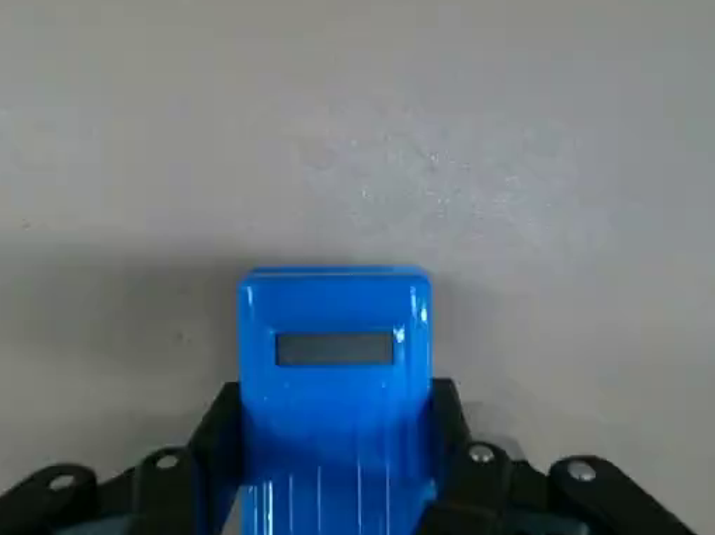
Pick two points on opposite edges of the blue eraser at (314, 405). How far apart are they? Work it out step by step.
Actual size ≈ 4.6 cm
Edge pixels: (243, 406), (424, 405)
Apparent size = √((424 - 243)² + (406 - 405)²) = 181 px
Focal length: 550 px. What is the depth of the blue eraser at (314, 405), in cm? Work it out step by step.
Depth = focal length · actual size / apparent size = 550 · 4.6 / 181 = 14.0 cm
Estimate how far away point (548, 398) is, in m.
0.17
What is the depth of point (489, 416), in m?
0.17
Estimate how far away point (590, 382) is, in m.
0.17
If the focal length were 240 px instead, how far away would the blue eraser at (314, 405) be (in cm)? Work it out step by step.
Depth = focal length · actual size / apparent size = 240 · 4.6 / 181 = 6.1 cm
